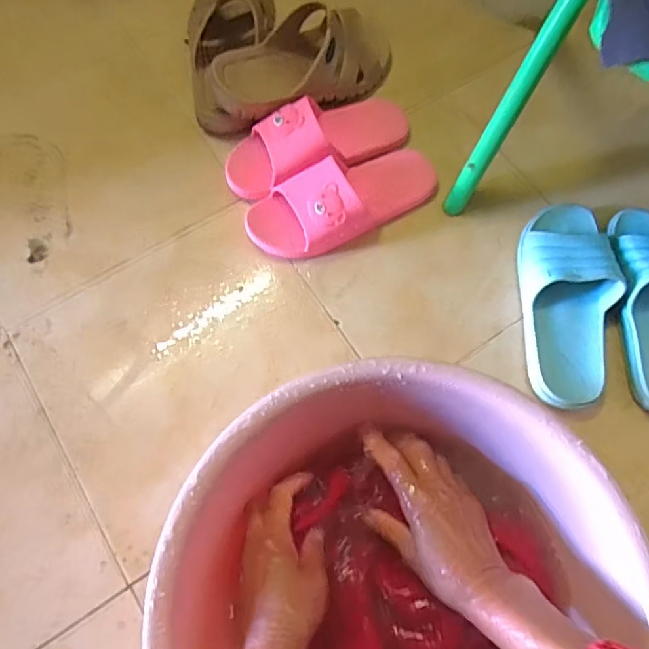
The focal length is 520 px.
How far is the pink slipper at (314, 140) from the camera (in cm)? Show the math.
Edges: (224, 173), (401, 109)
Actual span across the view ≈ 22.4 cm
Apparent span = √((401 − 224)² + (173 − 109)²) = 188 px
Distance = focal length × actual span ÷ apparent span = 520 × 22.4 ÷ 188 = 62.0 cm
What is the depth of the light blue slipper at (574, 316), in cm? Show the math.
Edges: (562, 204), (583, 407)
Actual span across the view ≈ 21.7 cm
Apparent span = √((583 − 562)² + (407 − 204)²) = 204 px
Distance = focal length × actual span ÷ apparent span = 520 × 21.7 ÷ 204 = 55.3 cm
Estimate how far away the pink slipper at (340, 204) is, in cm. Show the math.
Edges: (254, 243), (422, 155)
Actual span across the view ≈ 21.5 cm
Apparent span = √((422 − 254)² + (243 − 155)²) = 190 px
Distance = focal length × actual span ÷ apparent span = 520 × 21.5 ÷ 190 = 58.8 cm
